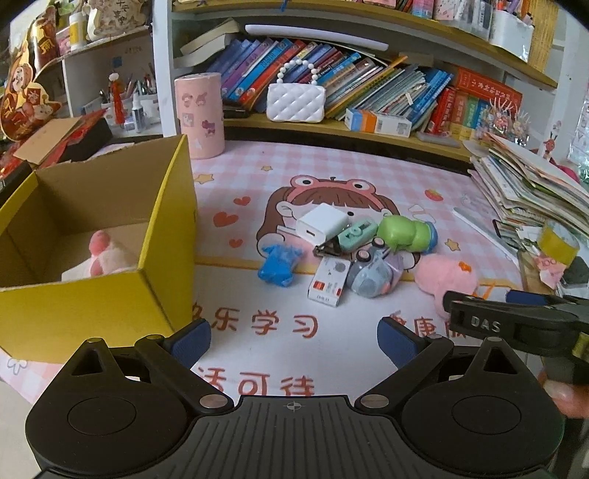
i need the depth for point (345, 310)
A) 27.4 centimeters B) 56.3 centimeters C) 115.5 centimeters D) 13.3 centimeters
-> A
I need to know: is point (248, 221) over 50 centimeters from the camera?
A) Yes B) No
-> B
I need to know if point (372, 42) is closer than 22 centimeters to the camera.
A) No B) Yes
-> A
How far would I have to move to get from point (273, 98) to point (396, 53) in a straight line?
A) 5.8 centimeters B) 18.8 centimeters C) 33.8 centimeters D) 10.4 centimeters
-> C
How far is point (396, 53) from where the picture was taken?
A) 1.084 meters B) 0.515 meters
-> B
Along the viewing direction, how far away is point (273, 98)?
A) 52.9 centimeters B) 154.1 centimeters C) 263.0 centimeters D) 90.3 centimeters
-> A
